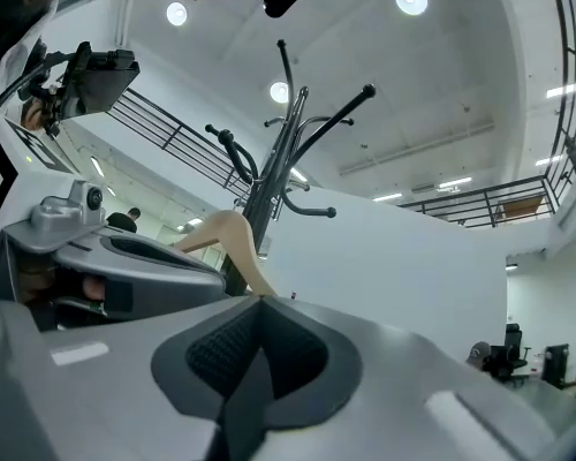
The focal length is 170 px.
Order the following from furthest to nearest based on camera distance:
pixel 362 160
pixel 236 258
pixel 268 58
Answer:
1. pixel 362 160
2. pixel 268 58
3. pixel 236 258

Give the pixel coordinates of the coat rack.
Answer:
[277,163]

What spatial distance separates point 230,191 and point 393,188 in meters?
5.69

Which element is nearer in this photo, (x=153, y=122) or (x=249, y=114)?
(x=153, y=122)

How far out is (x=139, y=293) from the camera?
2.68 inches

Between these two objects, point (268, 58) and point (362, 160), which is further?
point (362, 160)

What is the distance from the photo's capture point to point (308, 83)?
3436mm

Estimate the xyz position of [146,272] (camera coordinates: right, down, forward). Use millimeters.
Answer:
(-72, 24, 73)

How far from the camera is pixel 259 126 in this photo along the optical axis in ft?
14.42

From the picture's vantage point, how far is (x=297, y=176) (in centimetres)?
540.4

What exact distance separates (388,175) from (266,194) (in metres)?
6.55

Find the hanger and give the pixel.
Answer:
(230, 236)

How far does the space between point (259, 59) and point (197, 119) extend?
2.14 meters

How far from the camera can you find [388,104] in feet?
11.35

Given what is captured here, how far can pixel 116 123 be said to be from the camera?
197.7cm

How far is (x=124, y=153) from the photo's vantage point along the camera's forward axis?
2.19m

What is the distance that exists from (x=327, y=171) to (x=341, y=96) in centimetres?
260.5

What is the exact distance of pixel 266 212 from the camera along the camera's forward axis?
276mm

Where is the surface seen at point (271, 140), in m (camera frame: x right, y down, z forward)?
(-0.453, -2.626, 4.618)
